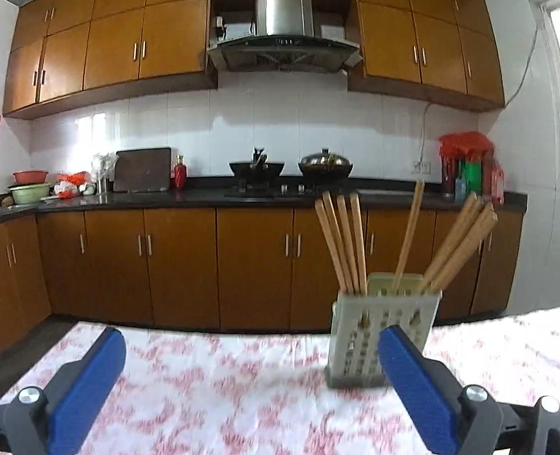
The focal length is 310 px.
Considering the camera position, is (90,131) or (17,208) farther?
(90,131)

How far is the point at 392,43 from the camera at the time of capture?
1.509m

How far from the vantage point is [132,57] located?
1.449 meters

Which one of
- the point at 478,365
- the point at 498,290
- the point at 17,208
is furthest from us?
the point at 498,290

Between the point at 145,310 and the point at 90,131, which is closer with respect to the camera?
the point at 145,310

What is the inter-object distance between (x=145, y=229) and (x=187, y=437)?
132.4 centimetres

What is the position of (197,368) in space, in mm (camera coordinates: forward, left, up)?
(388, 114, -197)

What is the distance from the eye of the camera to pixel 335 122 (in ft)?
6.321

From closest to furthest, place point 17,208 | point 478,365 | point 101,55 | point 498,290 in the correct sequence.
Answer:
point 478,365 < point 17,208 < point 101,55 < point 498,290

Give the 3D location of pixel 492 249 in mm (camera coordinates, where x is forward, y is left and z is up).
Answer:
(1535, -1285, -111)

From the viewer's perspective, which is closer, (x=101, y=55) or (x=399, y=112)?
(x=101, y=55)

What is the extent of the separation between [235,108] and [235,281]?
43.72 inches

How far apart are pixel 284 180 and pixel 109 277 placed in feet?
3.761

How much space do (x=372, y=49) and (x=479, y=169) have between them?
1.060 metres

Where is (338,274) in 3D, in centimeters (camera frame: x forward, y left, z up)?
(31.2, -6.0, -4.7)

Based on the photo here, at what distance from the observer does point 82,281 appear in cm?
146.7

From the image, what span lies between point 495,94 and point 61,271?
2989mm

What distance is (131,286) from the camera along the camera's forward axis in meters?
1.483

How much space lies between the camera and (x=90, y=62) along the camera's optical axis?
143.2cm

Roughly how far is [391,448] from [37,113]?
2606mm

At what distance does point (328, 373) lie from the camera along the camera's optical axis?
0.376 meters

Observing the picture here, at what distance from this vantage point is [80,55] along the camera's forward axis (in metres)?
1.415

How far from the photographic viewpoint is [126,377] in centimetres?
34.3
